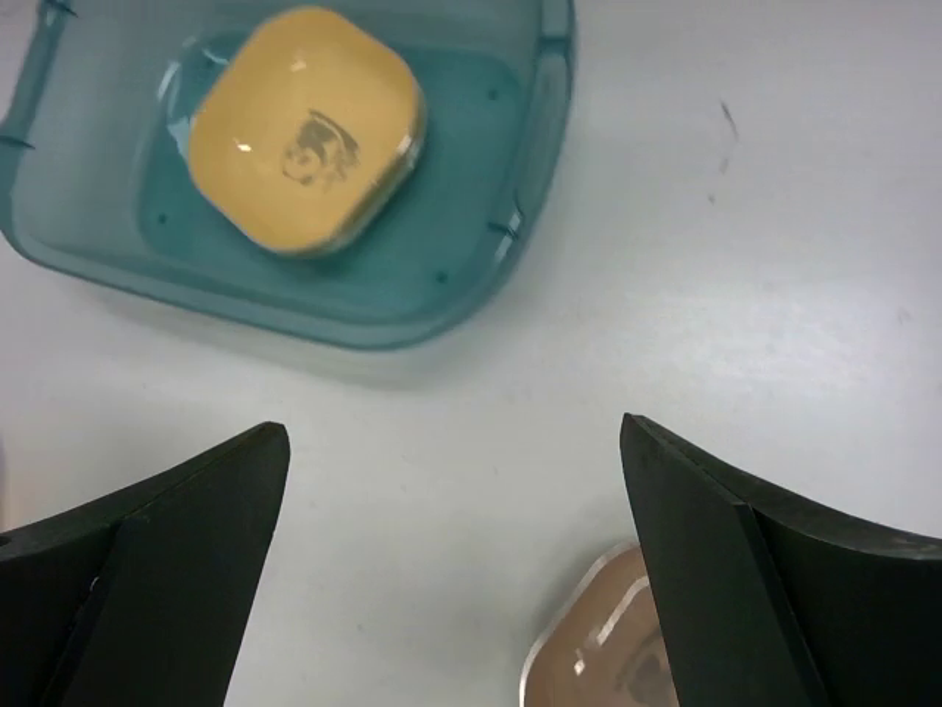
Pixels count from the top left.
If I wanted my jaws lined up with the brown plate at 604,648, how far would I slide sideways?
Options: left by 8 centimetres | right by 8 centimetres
right by 8 centimetres
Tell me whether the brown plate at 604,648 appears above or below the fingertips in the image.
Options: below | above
below
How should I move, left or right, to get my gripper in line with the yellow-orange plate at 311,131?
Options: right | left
left
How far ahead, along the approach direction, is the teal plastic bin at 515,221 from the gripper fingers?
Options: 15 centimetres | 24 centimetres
15 centimetres
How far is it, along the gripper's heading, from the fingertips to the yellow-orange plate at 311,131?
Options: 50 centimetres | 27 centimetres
27 centimetres
